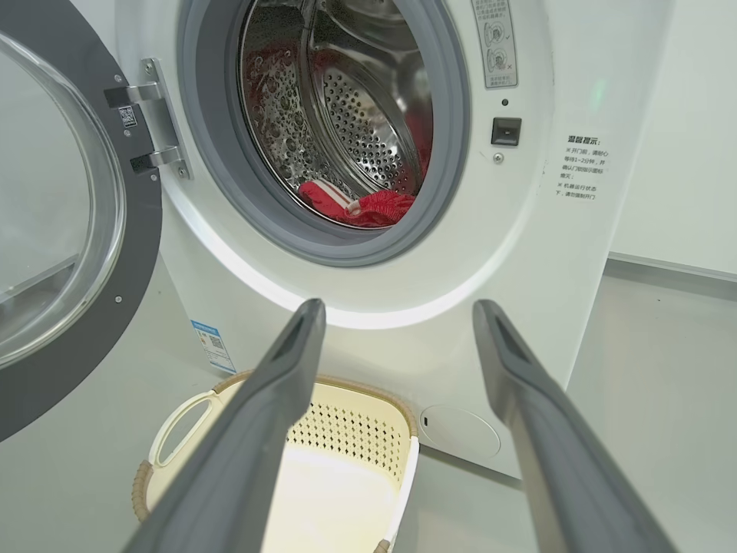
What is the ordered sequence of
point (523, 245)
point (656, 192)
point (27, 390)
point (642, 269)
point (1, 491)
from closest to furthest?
point (523, 245)
point (27, 390)
point (1, 491)
point (656, 192)
point (642, 269)

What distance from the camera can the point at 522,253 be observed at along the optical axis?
306 millimetres

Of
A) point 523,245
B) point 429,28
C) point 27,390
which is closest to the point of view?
point 429,28

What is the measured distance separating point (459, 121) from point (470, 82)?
1.11 inches

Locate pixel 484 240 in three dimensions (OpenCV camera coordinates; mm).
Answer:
(104, -32, 333)

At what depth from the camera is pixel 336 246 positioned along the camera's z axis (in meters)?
0.420

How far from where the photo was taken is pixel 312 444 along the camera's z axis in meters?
0.536

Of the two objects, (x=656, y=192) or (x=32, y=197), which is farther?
(x=656, y=192)

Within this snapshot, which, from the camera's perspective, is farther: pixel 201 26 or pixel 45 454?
pixel 45 454

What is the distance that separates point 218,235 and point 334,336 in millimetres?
201

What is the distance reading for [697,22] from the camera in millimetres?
561

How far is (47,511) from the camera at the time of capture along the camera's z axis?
499mm

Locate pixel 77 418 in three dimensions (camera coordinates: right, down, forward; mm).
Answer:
(-484, 236, 632)

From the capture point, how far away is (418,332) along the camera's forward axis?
403 millimetres

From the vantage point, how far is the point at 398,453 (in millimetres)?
473

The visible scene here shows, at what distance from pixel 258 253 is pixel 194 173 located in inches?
4.72

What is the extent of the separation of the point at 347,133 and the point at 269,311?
15.00 inches

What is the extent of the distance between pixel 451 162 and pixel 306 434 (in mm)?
417

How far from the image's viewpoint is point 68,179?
36.0cm

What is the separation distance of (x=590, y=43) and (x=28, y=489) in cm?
81.9

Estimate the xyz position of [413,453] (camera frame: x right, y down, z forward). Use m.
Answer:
(0.045, 0.176, 0.373)

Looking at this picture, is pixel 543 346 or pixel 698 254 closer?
pixel 543 346

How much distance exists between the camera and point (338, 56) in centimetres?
64.8
